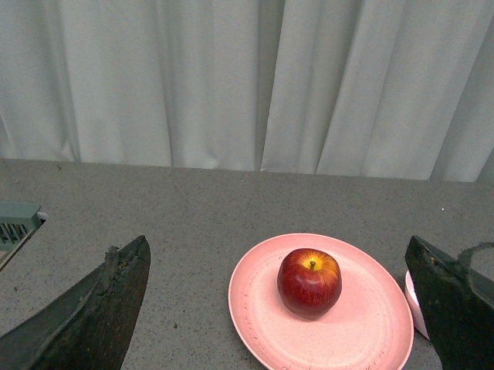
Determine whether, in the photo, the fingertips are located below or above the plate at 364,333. above
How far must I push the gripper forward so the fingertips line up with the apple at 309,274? 18.0 cm
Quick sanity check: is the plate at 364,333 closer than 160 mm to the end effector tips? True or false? false
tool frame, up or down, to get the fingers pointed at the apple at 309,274 down
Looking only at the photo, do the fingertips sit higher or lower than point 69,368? higher
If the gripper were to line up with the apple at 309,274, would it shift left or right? right
